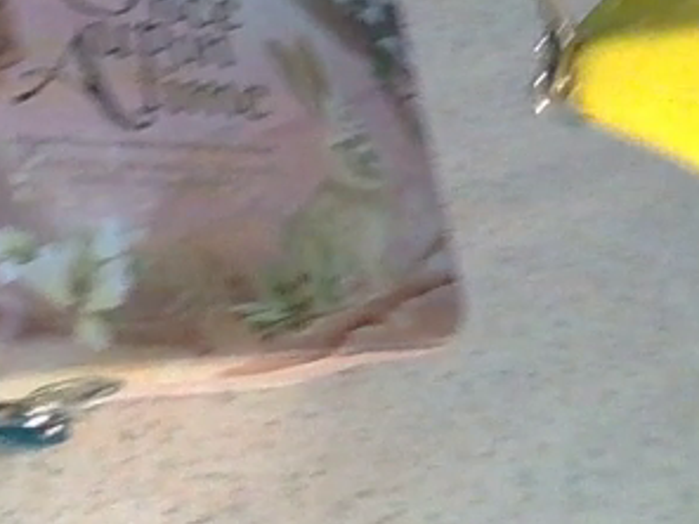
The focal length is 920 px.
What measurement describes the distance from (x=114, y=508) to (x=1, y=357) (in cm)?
10.8

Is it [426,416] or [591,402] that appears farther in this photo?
[591,402]

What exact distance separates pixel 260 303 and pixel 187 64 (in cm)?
6.9

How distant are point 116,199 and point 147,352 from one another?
0.039 m

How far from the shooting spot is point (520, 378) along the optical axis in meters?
0.415

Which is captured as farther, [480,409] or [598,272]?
[598,272]

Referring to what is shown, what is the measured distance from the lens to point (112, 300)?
8.65 inches

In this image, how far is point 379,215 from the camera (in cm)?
27.6

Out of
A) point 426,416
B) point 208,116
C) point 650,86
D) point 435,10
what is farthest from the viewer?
point 435,10

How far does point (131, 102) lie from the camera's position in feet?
0.776

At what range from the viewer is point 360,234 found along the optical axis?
269 millimetres

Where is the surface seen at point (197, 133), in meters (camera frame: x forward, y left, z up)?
(0.246, 0.042, 0.035)

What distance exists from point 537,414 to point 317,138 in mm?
197

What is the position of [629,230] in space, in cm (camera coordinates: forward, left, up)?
(49.1, -14.3, 1.8)

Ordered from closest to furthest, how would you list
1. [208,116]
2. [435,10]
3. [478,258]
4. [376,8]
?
1. [208,116]
2. [376,8]
3. [478,258]
4. [435,10]

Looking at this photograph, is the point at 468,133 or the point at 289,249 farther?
the point at 468,133

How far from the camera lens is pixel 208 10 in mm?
259

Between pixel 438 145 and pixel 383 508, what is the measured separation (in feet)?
0.533

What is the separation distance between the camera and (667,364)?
0.477 m

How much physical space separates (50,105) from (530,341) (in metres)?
0.264

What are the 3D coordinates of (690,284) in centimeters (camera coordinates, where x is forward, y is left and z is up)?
(50.8, -17.9, -1.0)

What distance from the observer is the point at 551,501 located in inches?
15.93

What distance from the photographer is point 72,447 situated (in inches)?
11.43
